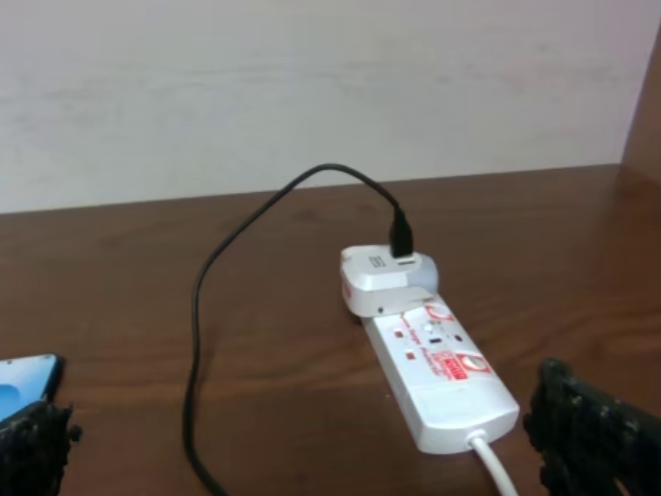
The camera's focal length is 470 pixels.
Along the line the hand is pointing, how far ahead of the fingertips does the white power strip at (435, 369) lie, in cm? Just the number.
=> 17.1
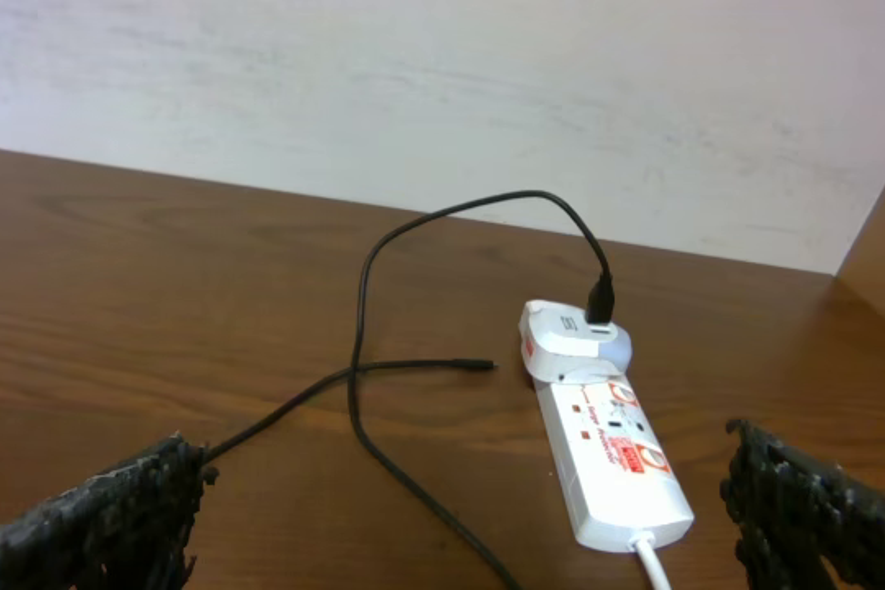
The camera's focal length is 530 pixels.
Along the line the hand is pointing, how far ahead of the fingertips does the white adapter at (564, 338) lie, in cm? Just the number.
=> 23.0
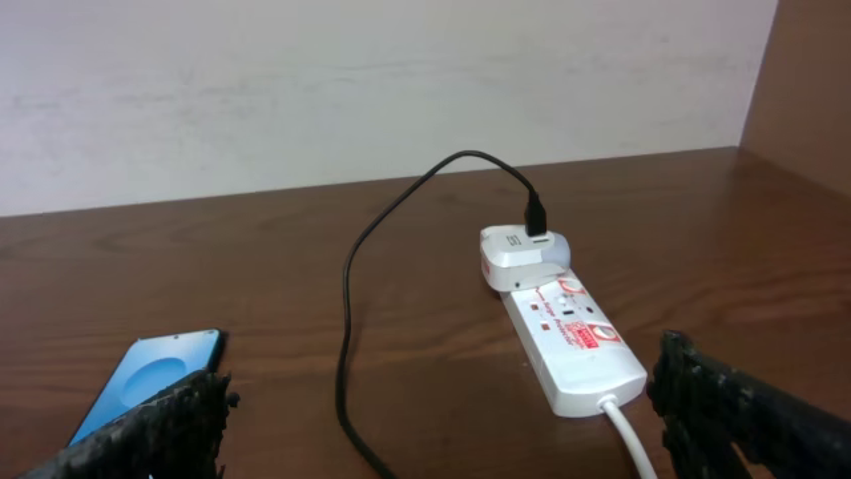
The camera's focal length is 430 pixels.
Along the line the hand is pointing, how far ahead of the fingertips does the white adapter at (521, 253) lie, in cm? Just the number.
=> 23.2
